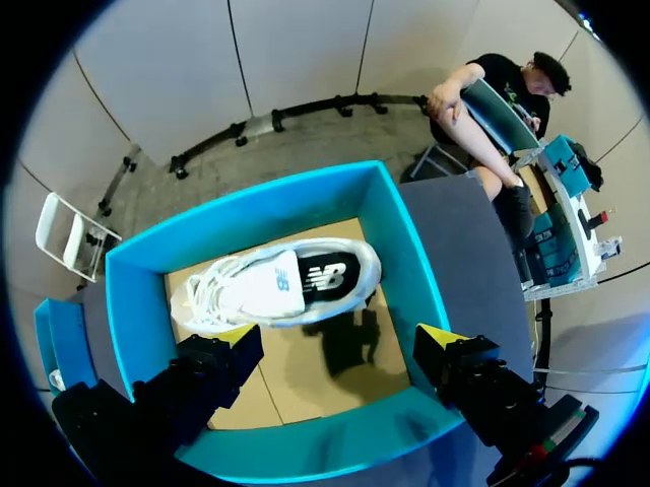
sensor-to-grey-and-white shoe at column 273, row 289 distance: 20 cm
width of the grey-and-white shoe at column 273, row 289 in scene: 8 cm
